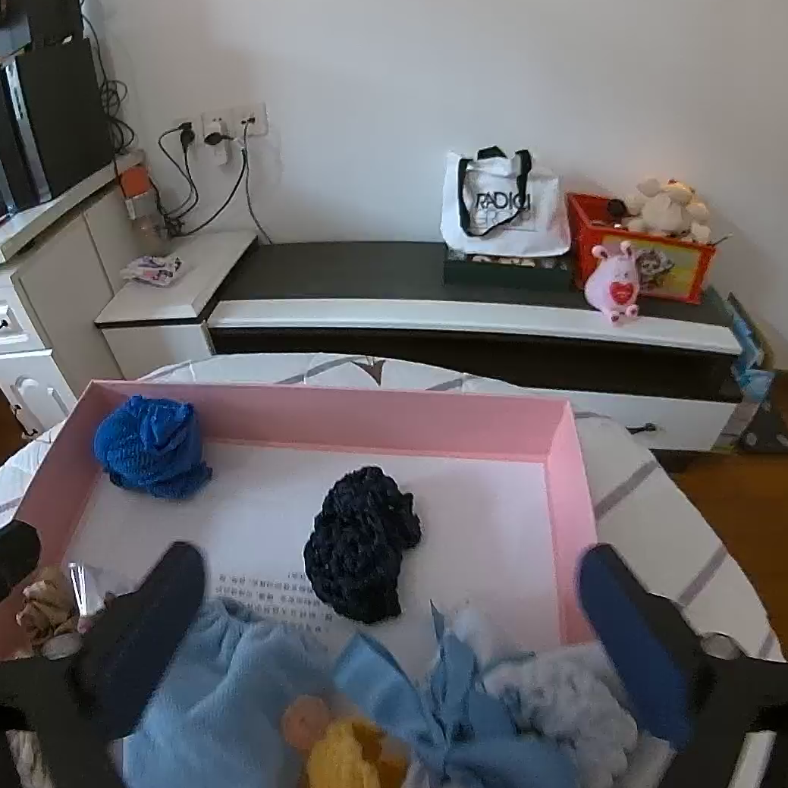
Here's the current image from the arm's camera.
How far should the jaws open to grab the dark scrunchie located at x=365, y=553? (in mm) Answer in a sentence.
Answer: The dark scrunchie located at x=365, y=553 has a width of 47 mm.
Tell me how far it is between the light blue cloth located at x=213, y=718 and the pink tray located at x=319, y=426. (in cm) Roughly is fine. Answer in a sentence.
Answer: The distance of the light blue cloth located at x=213, y=718 from the pink tray located at x=319, y=426 is about 17 cm.
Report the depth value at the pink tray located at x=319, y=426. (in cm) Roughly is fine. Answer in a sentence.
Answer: The pink tray located at x=319, y=426 has a depth from the camera of 27 cm.
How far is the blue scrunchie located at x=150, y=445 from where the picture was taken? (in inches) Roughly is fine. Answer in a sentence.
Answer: The blue scrunchie located at x=150, y=445 sits 9 in from the camera.
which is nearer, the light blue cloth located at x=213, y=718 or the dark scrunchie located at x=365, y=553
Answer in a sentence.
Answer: Looking at the light blue cloth located at x=213, y=718 and the dark scrunchie located at x=365, y=553, what sits nearer the lens is the light blue cloth.
